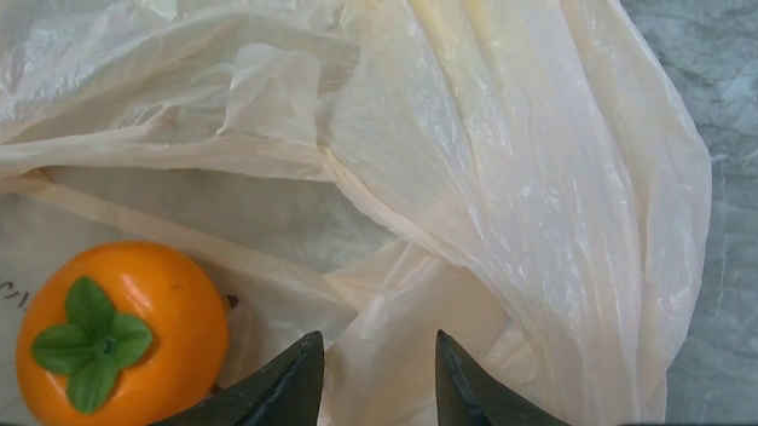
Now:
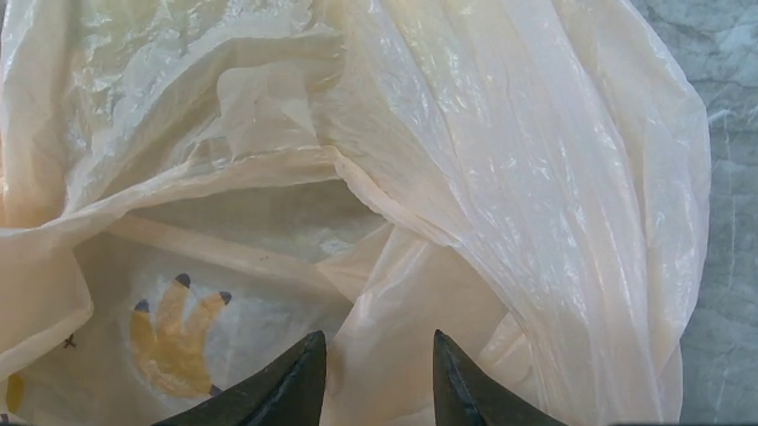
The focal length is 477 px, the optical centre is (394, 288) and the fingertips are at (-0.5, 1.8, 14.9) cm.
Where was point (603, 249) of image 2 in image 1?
[603, 280]
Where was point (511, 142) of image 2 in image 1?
[529, 172]
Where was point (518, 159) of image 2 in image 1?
[532, 188]
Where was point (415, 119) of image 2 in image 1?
[442, 141]
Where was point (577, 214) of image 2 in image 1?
[582, 245]
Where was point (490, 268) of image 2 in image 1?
[501, 287]
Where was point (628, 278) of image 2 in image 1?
[622, 310]
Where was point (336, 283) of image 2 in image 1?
[344, 294]
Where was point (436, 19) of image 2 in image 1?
[470, 48]
